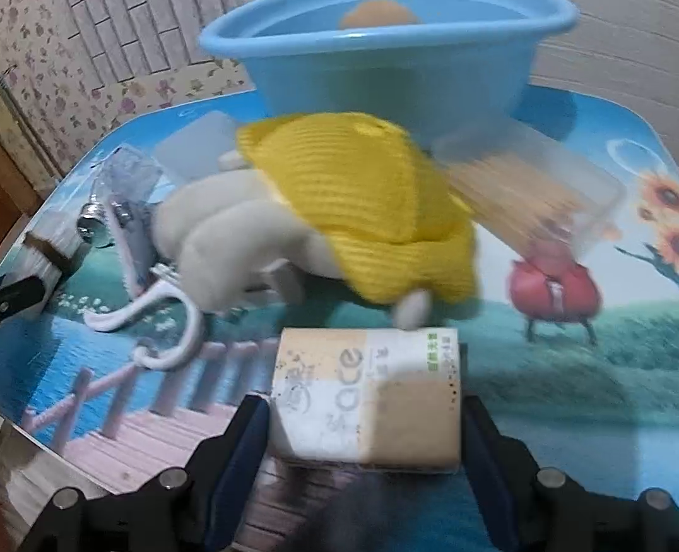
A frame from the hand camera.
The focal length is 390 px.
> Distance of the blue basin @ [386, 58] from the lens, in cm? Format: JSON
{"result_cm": 15.7}
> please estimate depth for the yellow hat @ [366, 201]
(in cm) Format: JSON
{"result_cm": 12.1}
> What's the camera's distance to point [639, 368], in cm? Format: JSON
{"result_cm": 12.3}
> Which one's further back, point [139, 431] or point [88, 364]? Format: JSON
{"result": "point [88, 364]"}
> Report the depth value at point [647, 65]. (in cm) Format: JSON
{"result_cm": 49.0}
